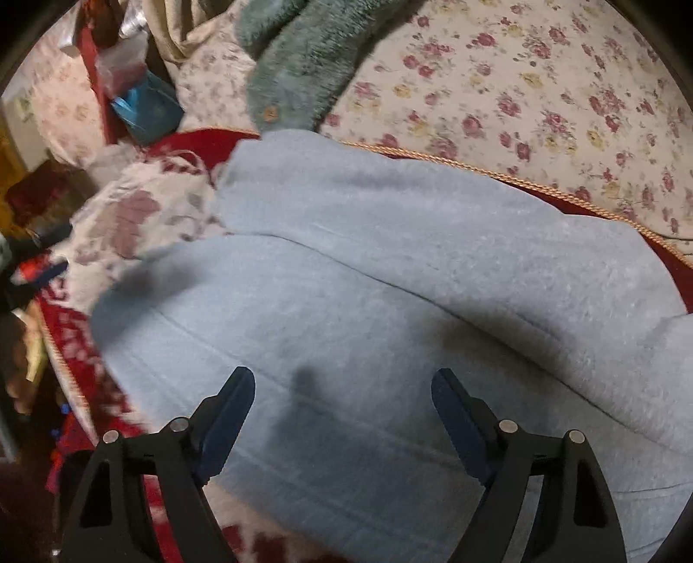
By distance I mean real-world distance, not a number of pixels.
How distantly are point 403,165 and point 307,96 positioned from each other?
19.5 cm

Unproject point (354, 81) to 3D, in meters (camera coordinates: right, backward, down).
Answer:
(0.016, -0.292, -0.318)

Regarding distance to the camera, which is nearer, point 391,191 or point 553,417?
point 553,417

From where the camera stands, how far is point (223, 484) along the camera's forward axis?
0.340 ft

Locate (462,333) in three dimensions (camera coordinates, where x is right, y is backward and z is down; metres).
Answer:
(0.069, -0.142, 0.020)

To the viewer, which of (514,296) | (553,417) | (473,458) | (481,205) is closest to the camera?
(473,458)

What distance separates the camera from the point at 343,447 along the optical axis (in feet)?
0.38

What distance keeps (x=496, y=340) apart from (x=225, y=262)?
0.21 metres

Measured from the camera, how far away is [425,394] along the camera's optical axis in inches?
4.96

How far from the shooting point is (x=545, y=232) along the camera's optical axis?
179 millimetres

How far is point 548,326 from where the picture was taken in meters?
0.12

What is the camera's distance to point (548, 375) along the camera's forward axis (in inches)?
4.34

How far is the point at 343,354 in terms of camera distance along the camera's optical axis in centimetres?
14.9

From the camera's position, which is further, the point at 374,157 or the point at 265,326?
the point at 374,157

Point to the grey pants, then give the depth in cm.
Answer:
(390, 282), 16.8 cm

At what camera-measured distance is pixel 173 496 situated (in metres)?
0.04

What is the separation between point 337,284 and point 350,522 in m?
0.14

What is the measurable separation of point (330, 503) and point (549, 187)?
0.36 m
